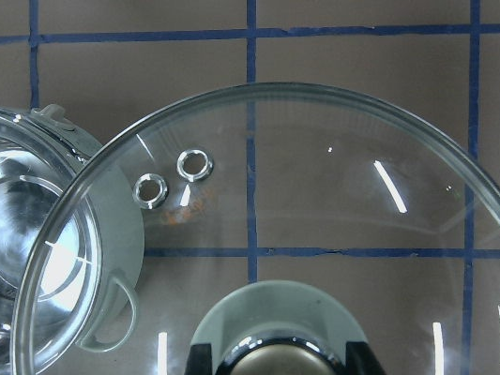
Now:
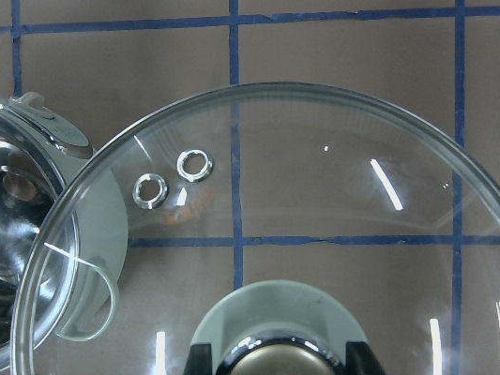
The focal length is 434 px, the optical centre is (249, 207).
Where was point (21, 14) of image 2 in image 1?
[38, 23]
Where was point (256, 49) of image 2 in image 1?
[273, 62]
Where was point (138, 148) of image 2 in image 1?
moved
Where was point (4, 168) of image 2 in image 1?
[22, 177]
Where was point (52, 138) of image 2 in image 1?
[73, 150]
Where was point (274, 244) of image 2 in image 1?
[288, 255]
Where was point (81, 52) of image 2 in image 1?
[98, 63]
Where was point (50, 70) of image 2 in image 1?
[67, 80]
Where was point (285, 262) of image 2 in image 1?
[299, 272]
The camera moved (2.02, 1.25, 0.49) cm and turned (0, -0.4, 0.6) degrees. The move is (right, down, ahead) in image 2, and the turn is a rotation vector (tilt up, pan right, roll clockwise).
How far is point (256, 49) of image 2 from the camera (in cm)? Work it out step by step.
Same point in image 1: (273, 62)
Lens distortion: small
With the camera's turn undone = (273, 62) rotated by (0, 0.4, -0.6) degrees = (275, 62)
Shift in x = 275 - 256 = 19 px
Pixels from centre = 275 - 249 = 26 px
Depth = (focal length × move right - pixels from centre × move ahead) / shift = (434 × 2.02 - 26 × 0.49) / 19 = (876.68 - 12.74) / 19 = 863.94 / 19 = 45.5 cm
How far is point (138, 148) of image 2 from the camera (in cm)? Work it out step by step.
Same point in image 1: it moved, so can't triangulate
Depth by eye ≈ 20.7 cm
